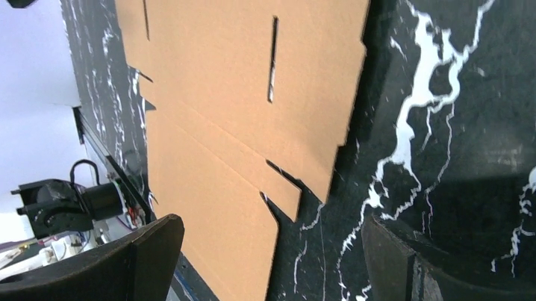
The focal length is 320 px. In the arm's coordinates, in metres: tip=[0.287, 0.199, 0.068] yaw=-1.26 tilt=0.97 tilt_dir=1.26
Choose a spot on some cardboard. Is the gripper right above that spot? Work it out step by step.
Cardboard: pixel (248, 63)
Going straight down, the gripper lands at: (345, 191)
Gap right in the picture ≈ -0.082 m
Gap up in the picture ≈ 0.066 m
Picture right, in the arm's axes = (cos(yaw), sin(yaw)) = (cos(-1.26), sin(-1.26)) = (0.306, -0.952)
Picture up, in the arm's axes = (-sin(yaw), cos(yaw)) = (0.952, 0.306)
Move = gap right × picture right + gap up × picture up = -0.082 × (0.306, -0.952) + 0.066 × (0.952, 0.306) = (0.038, 0.098) m
Target = tip + move = (0.287, 0.199) + (0.038, 0.098) = (0.325, 0.297) m
Distance to move = √(0.038² + 0.098²) = 0.105 m
Lined up (within 0.02 m)? 0.105 ≥ 0.02, so no
